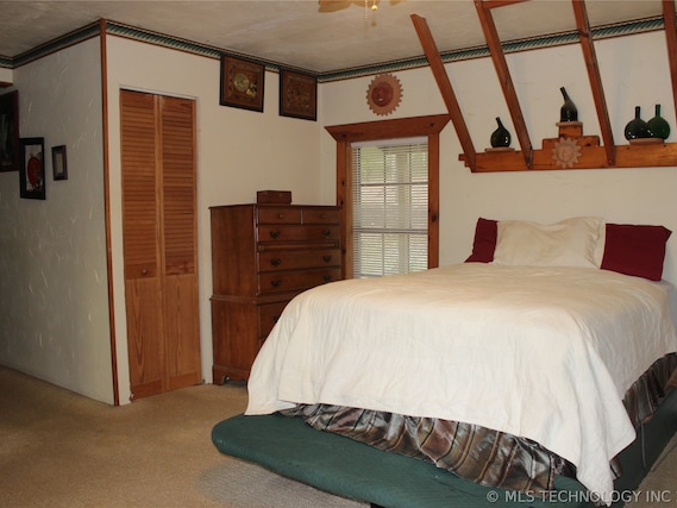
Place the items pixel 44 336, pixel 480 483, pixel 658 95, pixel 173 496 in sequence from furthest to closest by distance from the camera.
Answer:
1. pixel 44 336
2. pixel 658 95
3. pixel 173 496
4. pixel 480 483

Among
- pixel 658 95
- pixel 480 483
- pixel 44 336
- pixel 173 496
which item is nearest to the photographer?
pixel 480 483

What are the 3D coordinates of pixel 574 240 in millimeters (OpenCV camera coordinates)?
(1361, -76, 3606)

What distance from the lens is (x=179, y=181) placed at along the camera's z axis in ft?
13.5

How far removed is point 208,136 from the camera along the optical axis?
4269mm

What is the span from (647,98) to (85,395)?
12.8ft

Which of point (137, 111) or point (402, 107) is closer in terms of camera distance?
point (137, 111)

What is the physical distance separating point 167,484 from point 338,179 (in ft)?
9.59

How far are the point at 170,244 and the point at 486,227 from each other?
2069 mm

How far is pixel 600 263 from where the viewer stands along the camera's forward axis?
3.49 metres

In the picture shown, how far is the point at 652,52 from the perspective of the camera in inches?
142

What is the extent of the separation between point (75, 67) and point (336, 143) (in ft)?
6.63

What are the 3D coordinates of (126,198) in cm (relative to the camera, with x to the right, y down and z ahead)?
(-130, -34, 381)

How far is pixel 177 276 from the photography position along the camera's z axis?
4.14m

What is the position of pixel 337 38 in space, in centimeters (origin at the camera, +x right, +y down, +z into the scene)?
(-1, -140, 406)

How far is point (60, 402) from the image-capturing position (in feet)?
12.7

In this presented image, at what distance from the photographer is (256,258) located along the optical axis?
13.3 feet

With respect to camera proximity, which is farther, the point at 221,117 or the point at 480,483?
the point at 221,117

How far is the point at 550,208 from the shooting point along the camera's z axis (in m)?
3.99

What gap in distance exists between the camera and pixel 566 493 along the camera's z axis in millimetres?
1960

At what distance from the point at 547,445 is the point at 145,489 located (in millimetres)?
1689

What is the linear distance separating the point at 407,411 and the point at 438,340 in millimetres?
282

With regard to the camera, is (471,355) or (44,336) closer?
(471,355)
